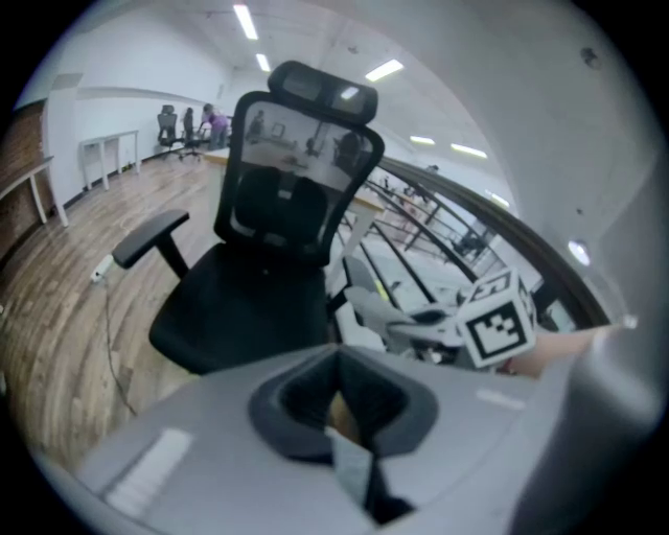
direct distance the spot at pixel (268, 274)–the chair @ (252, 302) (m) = 0.132
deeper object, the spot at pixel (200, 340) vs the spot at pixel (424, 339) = spot at pixel (200, 340)
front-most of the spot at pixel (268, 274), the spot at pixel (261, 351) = spot at pixel (261, 351)
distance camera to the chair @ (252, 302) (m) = 0.434
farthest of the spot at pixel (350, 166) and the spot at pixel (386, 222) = spot at pixel (386, 222)
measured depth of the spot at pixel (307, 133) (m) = 0.404
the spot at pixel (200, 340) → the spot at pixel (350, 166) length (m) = 0.672
